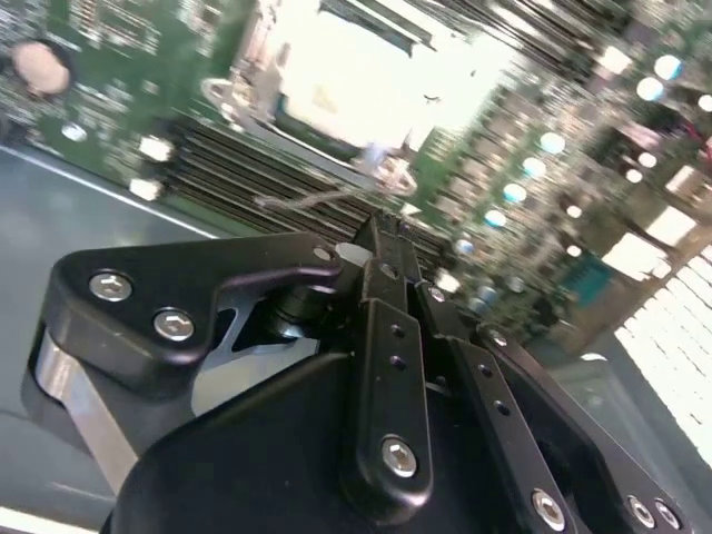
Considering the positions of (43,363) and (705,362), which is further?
(705,362)

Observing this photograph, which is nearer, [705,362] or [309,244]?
[309,244]

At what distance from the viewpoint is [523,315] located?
0.250 metres

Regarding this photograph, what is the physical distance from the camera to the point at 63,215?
7.20 inches

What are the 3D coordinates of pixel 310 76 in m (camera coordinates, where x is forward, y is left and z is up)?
(0.177, 0.017, 0.076)

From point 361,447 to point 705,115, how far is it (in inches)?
8.20

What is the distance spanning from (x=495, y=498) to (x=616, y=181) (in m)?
0.188

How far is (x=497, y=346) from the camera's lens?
11.3 centimetres

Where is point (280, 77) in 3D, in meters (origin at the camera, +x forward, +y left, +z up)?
(0.179, 0.030, 0.076)

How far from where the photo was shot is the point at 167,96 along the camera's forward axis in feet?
0.624

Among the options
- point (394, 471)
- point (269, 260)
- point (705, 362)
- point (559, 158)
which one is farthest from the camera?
point (559, 158)

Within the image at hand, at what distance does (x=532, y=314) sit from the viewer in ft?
0.812

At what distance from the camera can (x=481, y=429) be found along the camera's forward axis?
77mm

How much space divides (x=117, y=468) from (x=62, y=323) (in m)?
0.023

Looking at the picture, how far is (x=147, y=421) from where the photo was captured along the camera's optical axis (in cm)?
6.5

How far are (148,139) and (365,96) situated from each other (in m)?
0.092

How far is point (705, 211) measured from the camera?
0.188m

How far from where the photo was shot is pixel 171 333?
0.068 m

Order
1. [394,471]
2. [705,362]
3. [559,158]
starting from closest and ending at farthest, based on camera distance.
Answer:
[394,471], [705,362], [559,158]

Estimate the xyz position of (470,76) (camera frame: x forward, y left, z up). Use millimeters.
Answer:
(182, -48, 78)

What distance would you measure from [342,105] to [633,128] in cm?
12.8

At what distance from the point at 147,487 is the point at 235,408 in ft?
0.056

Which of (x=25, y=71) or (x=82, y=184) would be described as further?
(x=82, y=184)
